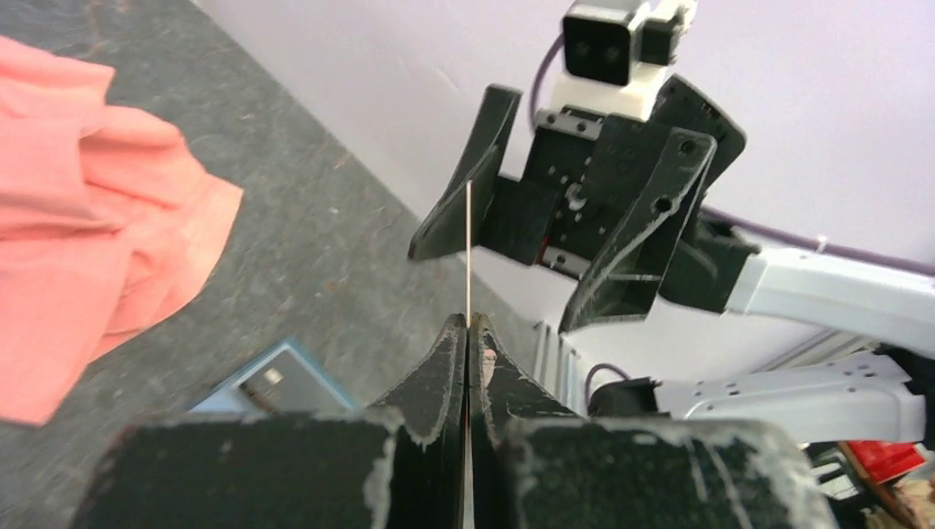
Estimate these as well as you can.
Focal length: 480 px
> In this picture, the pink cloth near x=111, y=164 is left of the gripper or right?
left
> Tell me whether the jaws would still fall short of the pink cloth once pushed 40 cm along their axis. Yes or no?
No.
